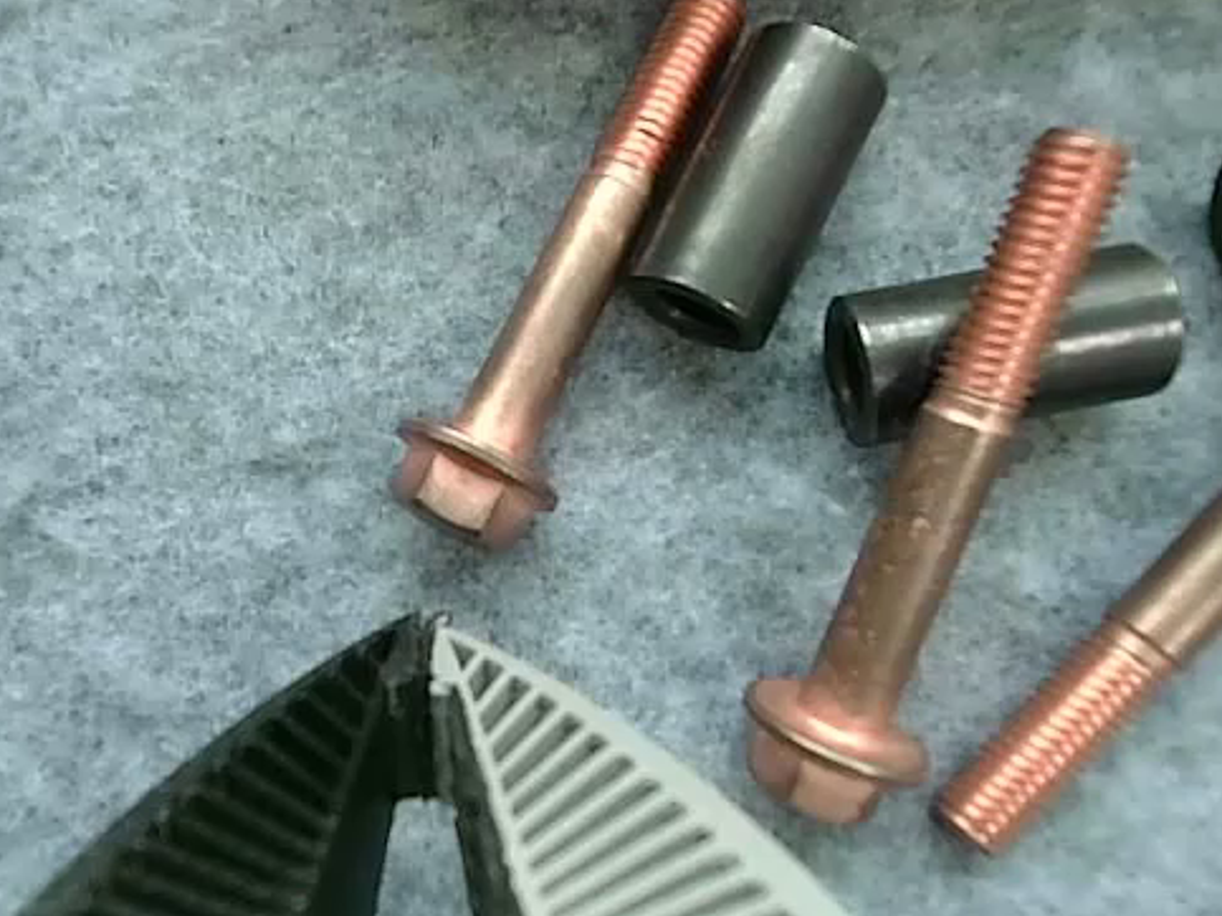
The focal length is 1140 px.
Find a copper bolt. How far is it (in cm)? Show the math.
Position in the image: (828, 742)
Opposite edges: (809, 814), (1022, 171)
Apparent size = sqrt((1022 - 809)**2 + (814 - 171)**2) = 677 px
Actual size ~ 7.1 cm
Depth = focal length * actual size / apparent size = 1140 * 7.1 / 677 = 12.0 cm
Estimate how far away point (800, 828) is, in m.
0.135
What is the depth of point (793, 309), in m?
0.141
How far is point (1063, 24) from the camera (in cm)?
14.3
